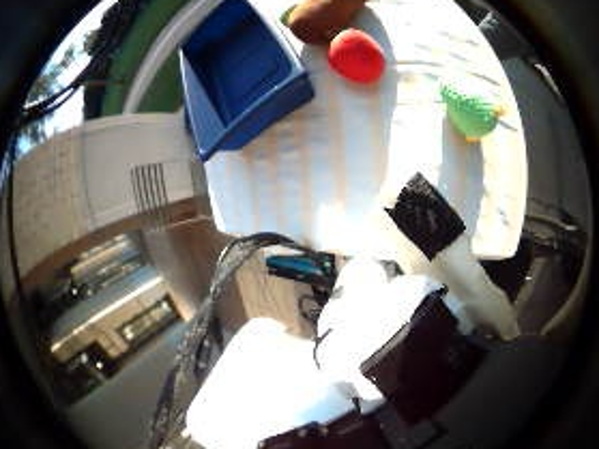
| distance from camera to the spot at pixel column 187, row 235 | 233cm |
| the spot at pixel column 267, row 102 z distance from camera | 18cm |
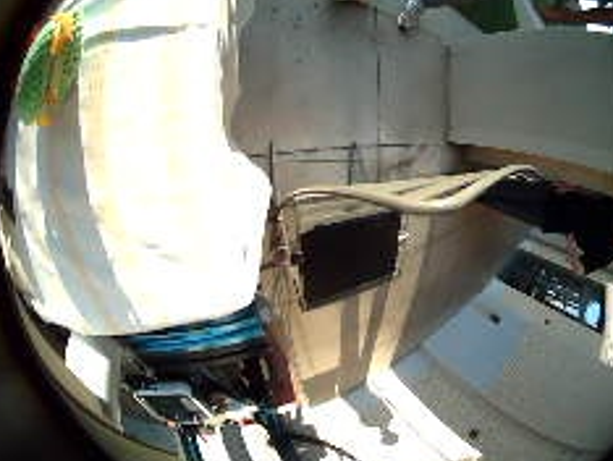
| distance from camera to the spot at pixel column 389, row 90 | 81cm |
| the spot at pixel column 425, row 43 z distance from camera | 71cm |
